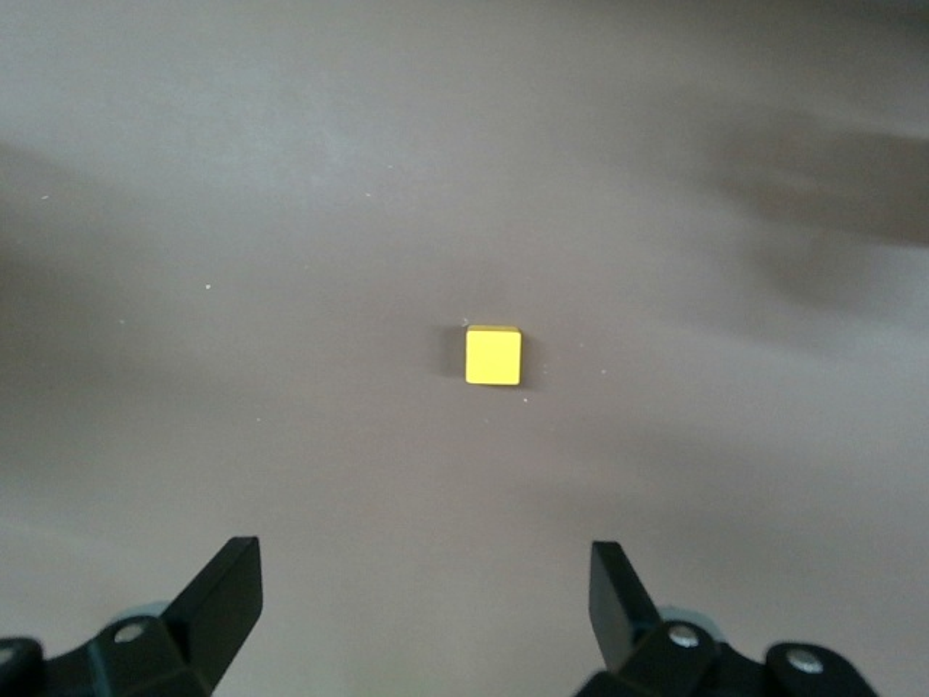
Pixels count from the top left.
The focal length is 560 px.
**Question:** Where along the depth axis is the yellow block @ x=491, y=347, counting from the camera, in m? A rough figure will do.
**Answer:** 0.52m

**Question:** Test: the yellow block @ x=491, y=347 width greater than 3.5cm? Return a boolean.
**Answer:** true

